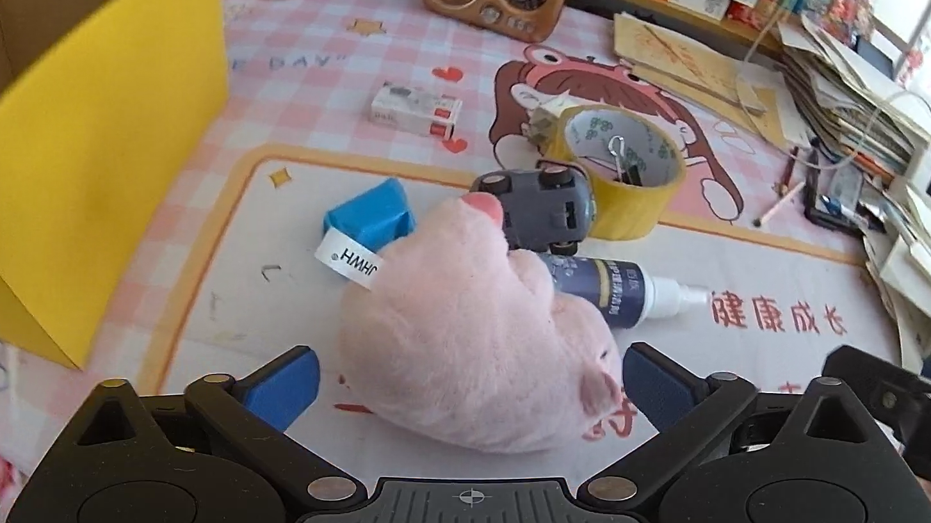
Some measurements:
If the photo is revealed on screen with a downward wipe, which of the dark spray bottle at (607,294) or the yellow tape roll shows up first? The yellow tape roll
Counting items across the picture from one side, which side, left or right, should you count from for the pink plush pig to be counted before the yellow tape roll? Left
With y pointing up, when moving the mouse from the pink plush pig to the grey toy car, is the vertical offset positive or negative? Positive
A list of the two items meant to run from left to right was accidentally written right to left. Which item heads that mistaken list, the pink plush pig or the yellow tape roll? The yellow tape roll
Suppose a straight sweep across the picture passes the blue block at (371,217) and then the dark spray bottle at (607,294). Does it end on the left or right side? Right
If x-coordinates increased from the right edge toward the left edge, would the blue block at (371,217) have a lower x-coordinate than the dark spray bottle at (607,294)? No
